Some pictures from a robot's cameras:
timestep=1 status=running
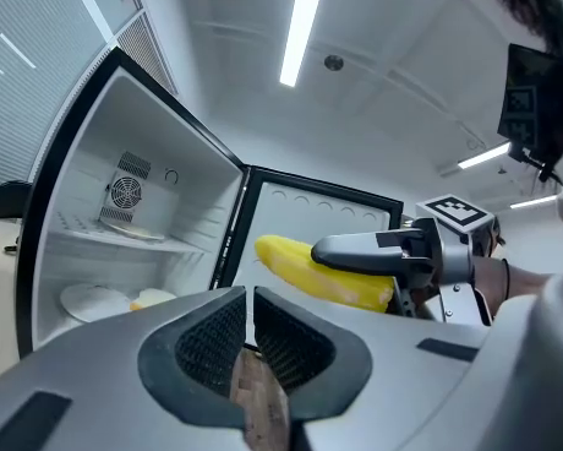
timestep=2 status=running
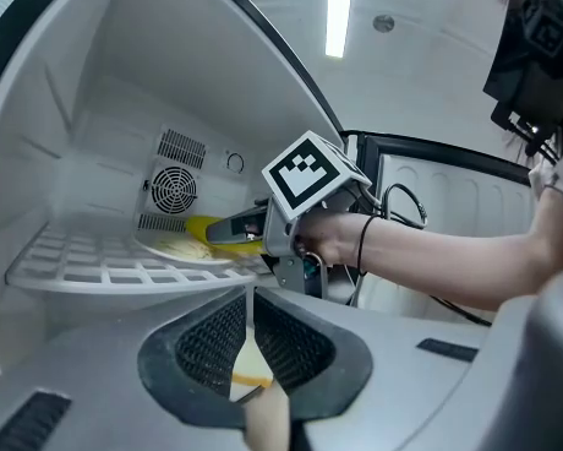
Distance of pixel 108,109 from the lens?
The camera is separated from pixel 108,109 by 0.152 m.
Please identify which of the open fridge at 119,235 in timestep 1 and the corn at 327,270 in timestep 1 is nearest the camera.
Between the corn at 327,270 in timestep 1 and the open fridge at 119,235 in timestep 1, the nearer to the camera turns out to be the corn.
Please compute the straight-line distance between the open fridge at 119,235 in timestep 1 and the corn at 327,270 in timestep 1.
The vector from the open fridge at 119,235 in timestep 1 to the corn at 327,270 in timestep 1 has a length of 0.346 m.
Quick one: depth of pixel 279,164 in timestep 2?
Along the camera's viewing axis, pixel 279,164 in timestep 2 is 0.172 m out.
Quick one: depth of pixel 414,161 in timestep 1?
Relative to the camera, pixel 414,161 in timestep 1 sits at a depth of 3.093 m.
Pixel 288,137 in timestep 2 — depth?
Seen from the camera, pixel 288,137 in timestep 2 lies at a depth of 0.303 m.
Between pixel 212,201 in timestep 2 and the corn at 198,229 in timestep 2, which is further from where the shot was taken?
Of the corn at 198,229 in timestep 2 and pixel 212,201 in timestep 2, the camera is farther from pixel 212,201 in timestep 2.
